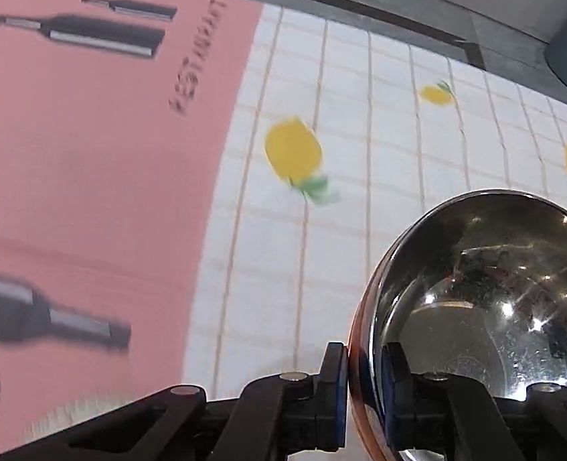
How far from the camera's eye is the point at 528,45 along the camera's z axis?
4.697 feet

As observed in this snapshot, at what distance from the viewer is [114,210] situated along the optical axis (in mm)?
334

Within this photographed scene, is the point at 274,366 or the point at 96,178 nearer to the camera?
the point at 274,366

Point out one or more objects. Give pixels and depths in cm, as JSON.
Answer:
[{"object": "orange outer wall", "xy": [364, 398], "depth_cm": 14.1}]

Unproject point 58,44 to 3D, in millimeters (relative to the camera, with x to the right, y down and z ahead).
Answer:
(-208, -164, 397)

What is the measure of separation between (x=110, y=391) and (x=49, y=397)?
0.04 metres

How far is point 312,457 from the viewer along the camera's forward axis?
0.28m

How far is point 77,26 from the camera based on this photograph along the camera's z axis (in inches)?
16.24

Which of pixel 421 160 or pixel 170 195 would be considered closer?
pixel 170 195

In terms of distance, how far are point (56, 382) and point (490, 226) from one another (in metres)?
0.25

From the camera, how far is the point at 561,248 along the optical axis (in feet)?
0.62

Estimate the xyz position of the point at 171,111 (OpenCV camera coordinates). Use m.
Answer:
(-0.092, -0.095, 0.390)

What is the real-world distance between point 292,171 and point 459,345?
0.23 metres

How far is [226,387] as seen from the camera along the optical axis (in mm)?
293

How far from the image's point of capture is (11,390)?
0.846 ft

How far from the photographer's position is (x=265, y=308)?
0.33 m

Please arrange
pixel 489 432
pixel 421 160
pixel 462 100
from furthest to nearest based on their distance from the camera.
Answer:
pixel 462 100, pixel 421 160, pixel 489 432
